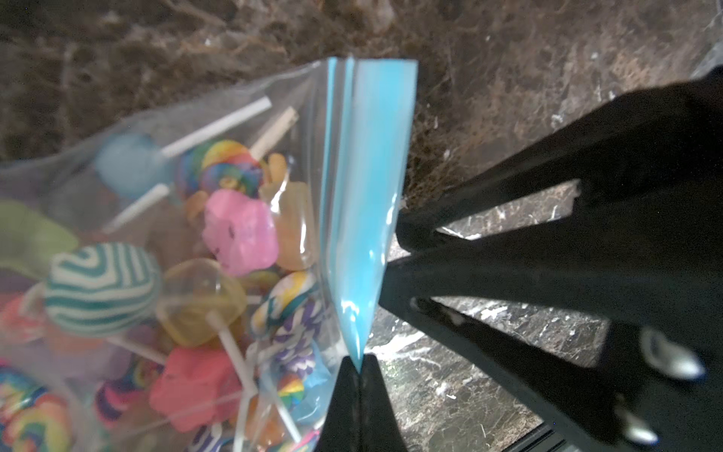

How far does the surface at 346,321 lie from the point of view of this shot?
Approx. 8 centimetres
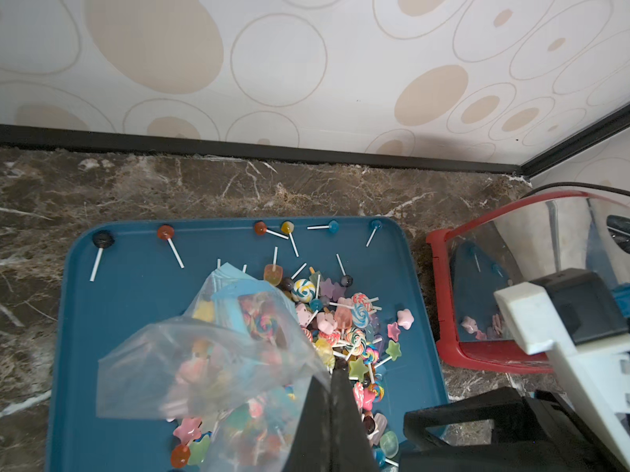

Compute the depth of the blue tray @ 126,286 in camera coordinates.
Approx. 25 centimetres
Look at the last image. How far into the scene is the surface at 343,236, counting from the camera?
Approx. 35 centimetres
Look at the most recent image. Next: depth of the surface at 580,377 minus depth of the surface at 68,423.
Approx. -9 centimetres
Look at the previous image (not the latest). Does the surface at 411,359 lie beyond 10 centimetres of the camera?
Yes
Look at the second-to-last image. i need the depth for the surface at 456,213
Approx. 9 centimetres
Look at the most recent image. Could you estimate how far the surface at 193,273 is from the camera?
Approx. 28 centimetres
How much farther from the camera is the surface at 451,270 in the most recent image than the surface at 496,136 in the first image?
24 centimetres
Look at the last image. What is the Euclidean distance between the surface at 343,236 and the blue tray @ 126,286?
Approx. 24 centimetres
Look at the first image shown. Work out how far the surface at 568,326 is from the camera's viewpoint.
Approx. 19 centimetres
